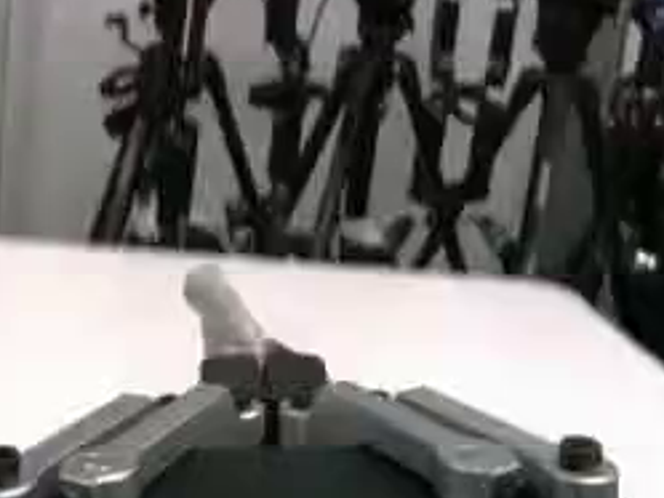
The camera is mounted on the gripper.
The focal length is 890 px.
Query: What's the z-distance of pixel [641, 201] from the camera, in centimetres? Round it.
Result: 128
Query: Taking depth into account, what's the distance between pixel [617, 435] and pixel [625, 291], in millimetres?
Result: 761
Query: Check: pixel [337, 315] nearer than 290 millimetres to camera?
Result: no
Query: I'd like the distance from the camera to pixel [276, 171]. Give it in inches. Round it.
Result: 44
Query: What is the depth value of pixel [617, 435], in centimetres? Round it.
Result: 45
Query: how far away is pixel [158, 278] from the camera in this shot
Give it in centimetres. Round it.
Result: 56
